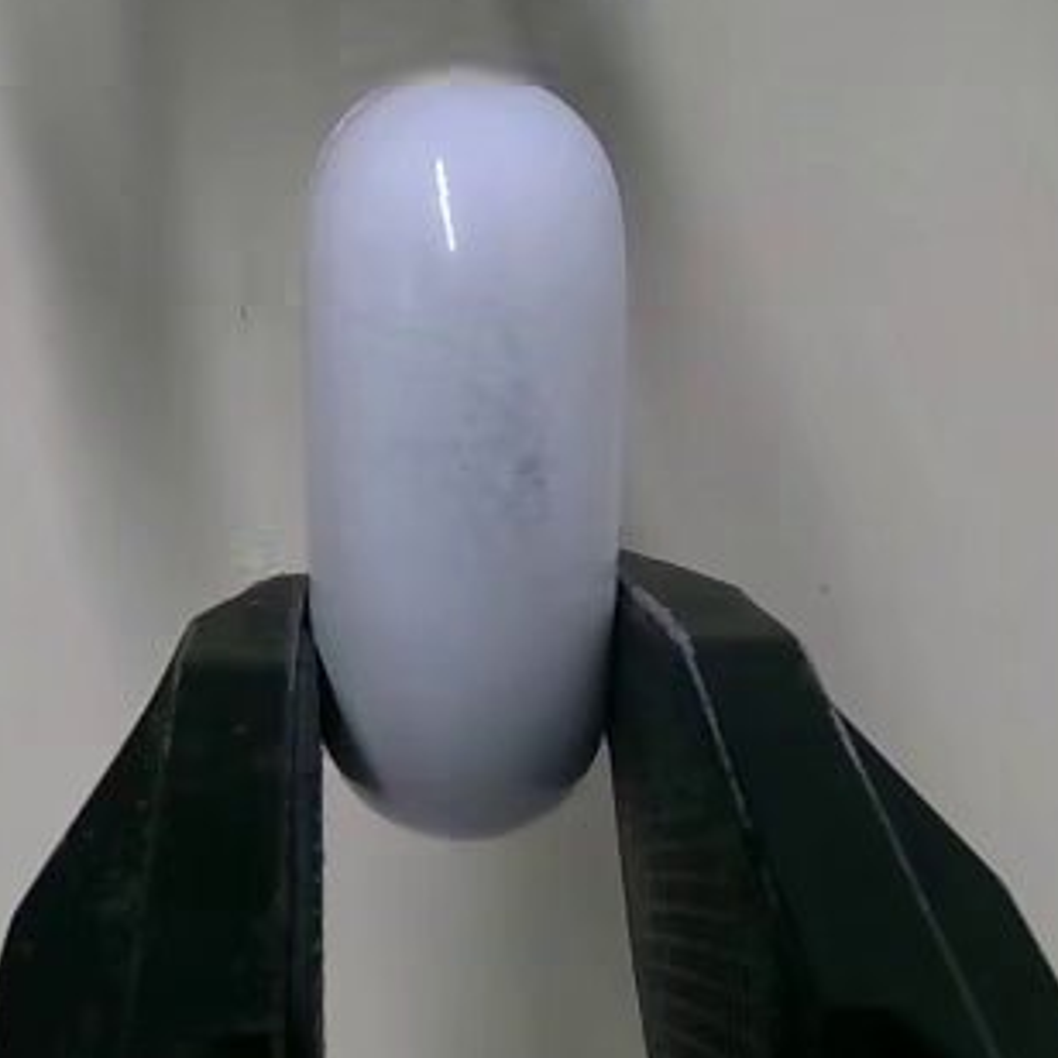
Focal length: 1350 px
Query: Quick one: depth of the earbud case?
Result: Approximately 0.077 m.
Query: Confirm or deny: the earbud case is wider than 0.033 m. (Y/N)
Result: N.
Query: How long is the earbud case, measured along its longest visible side?
Result: Approximately 0.049 m.
